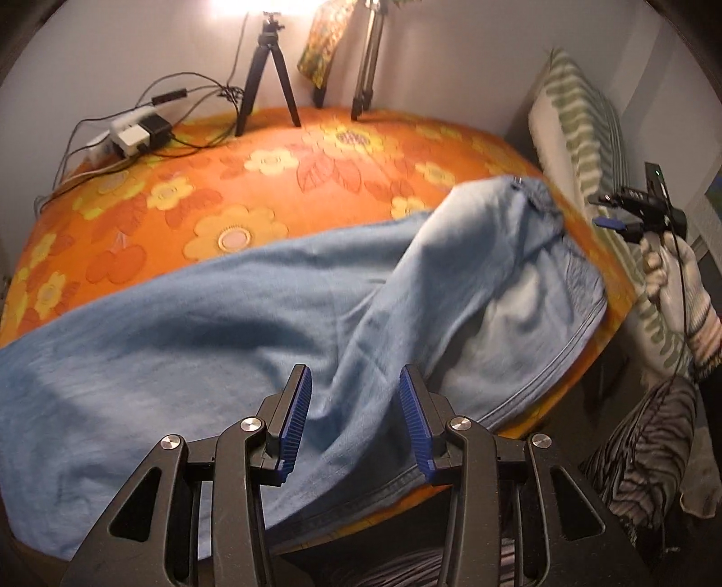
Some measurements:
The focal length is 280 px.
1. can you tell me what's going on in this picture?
a two-jawed gripper is held over a piece of blue denim spread on a flowery surface, with a small tripod and some cables at the back and a gloved hand holding another device on the right.
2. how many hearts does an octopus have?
an octopus has three hearts.
3. what is distance of the orange flowered cover @ [189, 198] to the camera
That's 0.265 m.
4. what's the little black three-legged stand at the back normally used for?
a tripod like that is normally used to hold something like a camera, phone or light steady.
5. What's the depth to the point at [537, 379]?
Maybe 0.213 m.
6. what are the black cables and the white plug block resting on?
they're resting on the orange cloth with the flower print.
